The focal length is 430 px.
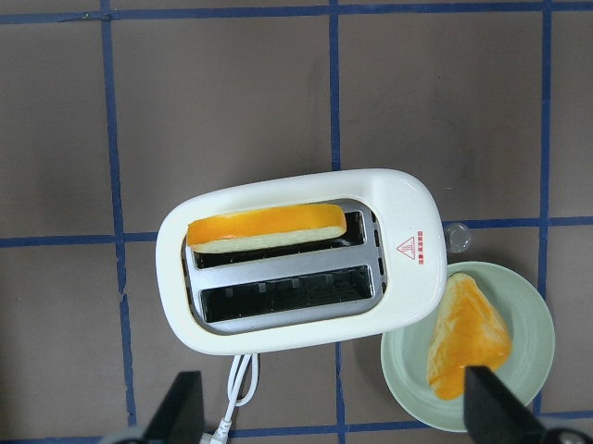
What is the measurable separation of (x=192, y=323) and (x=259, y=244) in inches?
3.22

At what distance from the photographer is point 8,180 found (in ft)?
1.54

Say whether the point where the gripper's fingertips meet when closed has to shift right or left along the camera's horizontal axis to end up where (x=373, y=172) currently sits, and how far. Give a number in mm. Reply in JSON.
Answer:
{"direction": "right", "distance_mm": 44}

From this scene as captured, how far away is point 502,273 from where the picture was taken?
0.48 meters

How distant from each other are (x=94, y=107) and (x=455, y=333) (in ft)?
1.51

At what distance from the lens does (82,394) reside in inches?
19.64

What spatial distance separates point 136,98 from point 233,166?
0.417ft

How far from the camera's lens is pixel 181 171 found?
475mm

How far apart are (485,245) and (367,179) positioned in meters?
0.25

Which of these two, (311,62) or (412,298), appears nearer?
(412,298)

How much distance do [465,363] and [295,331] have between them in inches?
9.12

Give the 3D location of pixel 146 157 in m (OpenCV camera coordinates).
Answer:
(-0.171, -0.068, 0.472)

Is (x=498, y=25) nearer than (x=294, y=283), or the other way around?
(x=294, y=283)

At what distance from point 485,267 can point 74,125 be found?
48.0cm

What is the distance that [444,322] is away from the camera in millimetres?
470

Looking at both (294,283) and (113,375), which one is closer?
(294,283)

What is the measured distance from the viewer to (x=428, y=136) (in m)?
0.48

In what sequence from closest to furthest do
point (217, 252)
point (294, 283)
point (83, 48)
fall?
1. point (217, 252)
2. point (294, 283)
3. point (83, 48)

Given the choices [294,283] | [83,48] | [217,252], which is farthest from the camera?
[83,48]

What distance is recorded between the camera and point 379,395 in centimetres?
50.8

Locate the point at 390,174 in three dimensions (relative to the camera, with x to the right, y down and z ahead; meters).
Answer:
(0.067, -0.034, 0.325)

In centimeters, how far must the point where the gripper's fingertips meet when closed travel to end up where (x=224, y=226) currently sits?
12.3

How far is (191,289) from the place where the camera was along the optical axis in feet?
1.07

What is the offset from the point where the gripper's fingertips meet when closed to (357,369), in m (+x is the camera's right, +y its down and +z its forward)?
(0.054, 0.117, 0.344)

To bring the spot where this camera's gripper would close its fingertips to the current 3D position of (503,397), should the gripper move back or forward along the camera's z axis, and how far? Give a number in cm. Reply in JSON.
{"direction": "back", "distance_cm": 3.7}

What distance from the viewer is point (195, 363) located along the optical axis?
50.0 centimetres

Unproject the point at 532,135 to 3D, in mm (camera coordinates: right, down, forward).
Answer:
(262, -95, 486)
